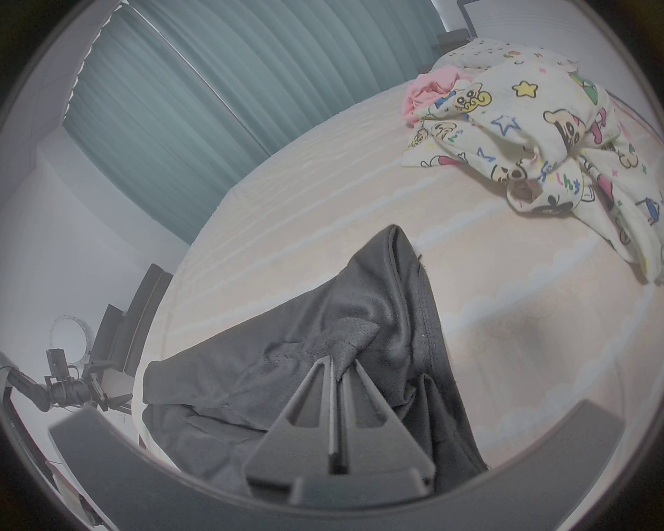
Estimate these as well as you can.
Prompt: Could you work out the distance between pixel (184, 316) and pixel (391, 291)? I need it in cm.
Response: 50 cm

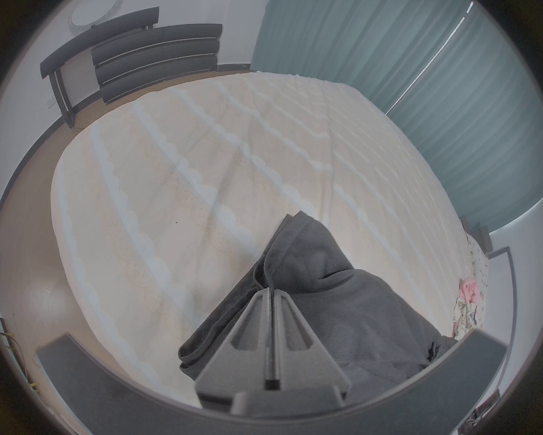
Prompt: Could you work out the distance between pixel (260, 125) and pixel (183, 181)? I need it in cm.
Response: 16 cm

